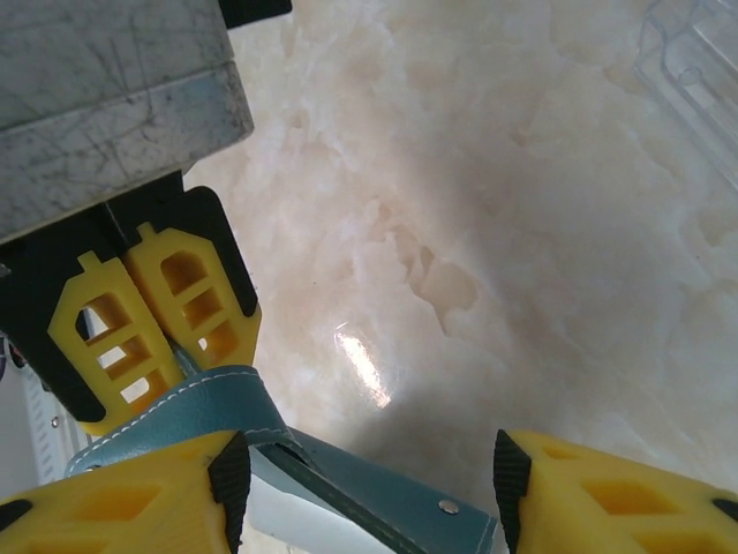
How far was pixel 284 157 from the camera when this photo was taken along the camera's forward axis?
0.962ft

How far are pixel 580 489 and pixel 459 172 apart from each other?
0.181 metres

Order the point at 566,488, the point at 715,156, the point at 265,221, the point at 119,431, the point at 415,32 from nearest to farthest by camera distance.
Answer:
1. the point at 566,488
2. the point at 119,431
3. the point at 715,156
4. the point at 415,32
5. the point at 265,221

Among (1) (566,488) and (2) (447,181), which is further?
(2) (447,181)

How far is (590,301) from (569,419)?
4.9 centimetres

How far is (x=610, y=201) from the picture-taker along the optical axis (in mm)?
186

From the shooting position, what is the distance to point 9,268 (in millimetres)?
89

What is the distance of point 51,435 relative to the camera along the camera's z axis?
403mm

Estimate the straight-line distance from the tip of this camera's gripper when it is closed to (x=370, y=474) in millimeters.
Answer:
68

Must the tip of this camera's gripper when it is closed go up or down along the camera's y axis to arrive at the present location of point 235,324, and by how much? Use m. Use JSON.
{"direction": "up", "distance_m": 0.023}

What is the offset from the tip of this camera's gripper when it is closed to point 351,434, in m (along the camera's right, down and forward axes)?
(-0.010, 0.045, 0.145)

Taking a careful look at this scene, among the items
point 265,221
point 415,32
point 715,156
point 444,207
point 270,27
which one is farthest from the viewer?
point 270,27

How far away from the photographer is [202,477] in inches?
2.82

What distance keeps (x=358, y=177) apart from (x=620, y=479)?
0.705 feet

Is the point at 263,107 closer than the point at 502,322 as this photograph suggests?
No

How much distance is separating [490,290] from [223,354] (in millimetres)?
127

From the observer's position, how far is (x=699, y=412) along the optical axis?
161mm

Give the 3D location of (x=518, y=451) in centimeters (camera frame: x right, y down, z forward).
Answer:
(2.6, 3.0, 8.0)

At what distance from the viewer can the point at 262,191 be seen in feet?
0.986

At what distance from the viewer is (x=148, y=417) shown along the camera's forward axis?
10.5cm

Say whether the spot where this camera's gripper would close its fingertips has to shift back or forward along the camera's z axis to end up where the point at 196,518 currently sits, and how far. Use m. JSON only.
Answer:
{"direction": "back", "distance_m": 0.024}

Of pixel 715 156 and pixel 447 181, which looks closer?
pixel 715 156

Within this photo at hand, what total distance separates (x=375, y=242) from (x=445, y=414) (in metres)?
0.096

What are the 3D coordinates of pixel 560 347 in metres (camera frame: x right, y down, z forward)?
(0.080, 0.028, 0.189)

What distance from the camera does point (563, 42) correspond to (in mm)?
205

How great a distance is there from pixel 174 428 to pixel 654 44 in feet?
0.736

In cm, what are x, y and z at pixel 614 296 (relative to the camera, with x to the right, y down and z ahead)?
(9.8, 0.6, 18.1)
